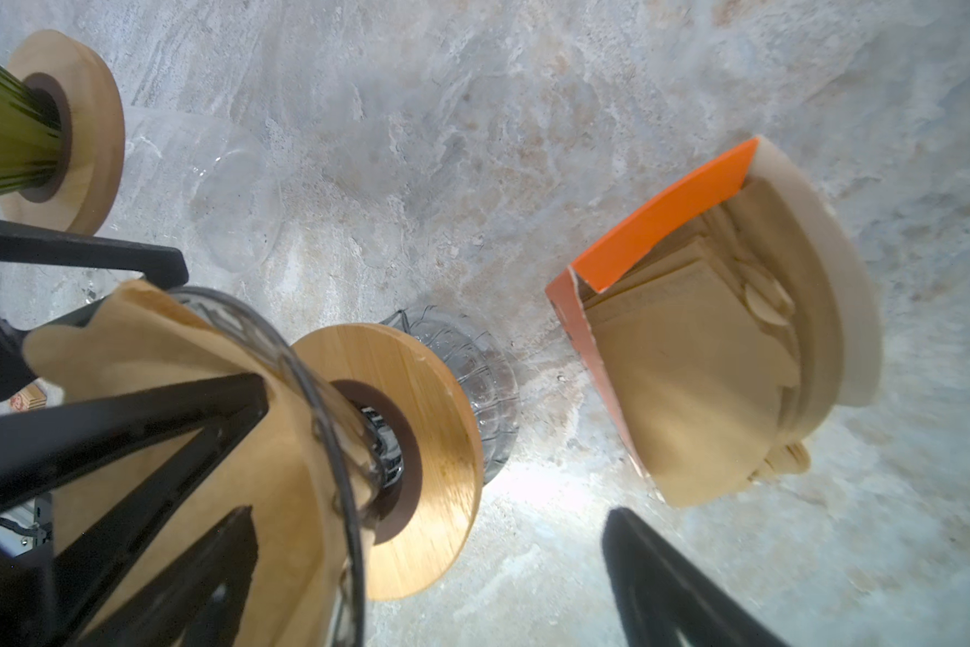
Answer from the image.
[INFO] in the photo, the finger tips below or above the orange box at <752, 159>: below
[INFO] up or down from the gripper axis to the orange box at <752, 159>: up
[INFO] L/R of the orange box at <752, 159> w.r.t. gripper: right
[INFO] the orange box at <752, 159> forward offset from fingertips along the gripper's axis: 3.9 centimeters
